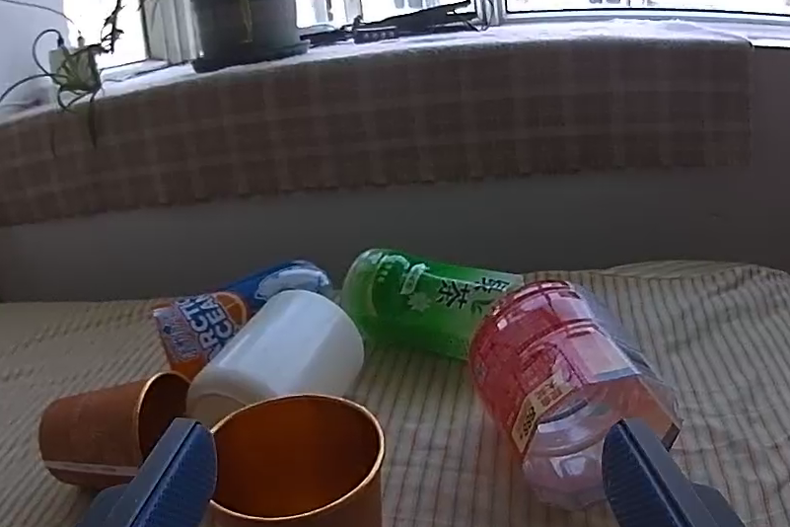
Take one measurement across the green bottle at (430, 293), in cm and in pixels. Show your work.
True span ≈ 5.8 cm
Endpoints: (420, 348), (436, 262)
Span in the image = √((436 − 420)² + (348 − 262)²) = 87 px
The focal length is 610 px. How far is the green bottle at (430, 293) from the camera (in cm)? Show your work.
Distance from the camera = focal length × true span ÷ span in the image = 610 × 5.8 ÷ 87 = 40.7 cm
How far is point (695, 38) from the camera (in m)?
0.516
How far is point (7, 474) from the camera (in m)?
0.315
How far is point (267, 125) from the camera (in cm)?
58.5
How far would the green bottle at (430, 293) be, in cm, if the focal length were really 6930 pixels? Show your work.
Distance from the camera = focal length × true span ÷ span in the image = 6930 × 5.8 ÷ 87 = 462.0 cm
